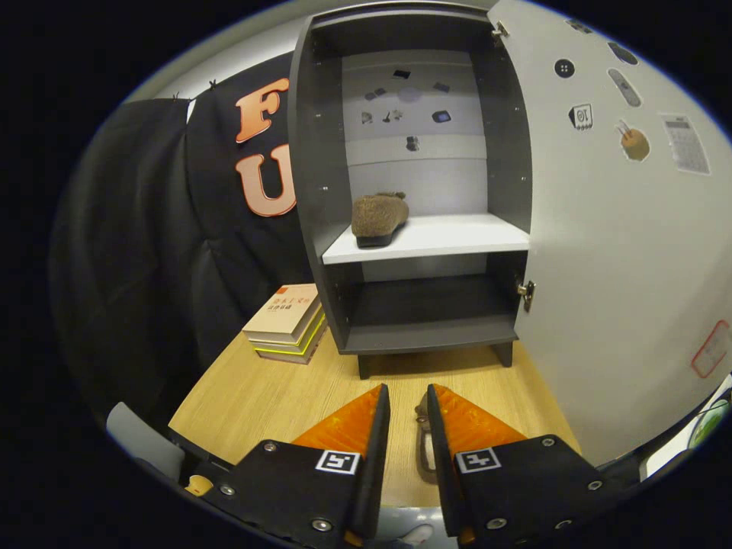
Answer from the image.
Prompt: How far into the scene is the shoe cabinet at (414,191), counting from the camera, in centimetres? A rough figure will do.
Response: 57 centimetres

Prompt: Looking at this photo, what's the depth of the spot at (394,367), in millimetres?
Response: 497 millimetres

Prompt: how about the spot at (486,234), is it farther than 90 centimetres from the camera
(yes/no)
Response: no

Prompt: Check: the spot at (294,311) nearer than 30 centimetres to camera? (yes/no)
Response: no

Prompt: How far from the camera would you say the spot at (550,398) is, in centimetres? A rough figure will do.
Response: 30 centimetres

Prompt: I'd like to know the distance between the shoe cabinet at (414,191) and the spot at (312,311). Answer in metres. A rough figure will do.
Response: 0.43 metres

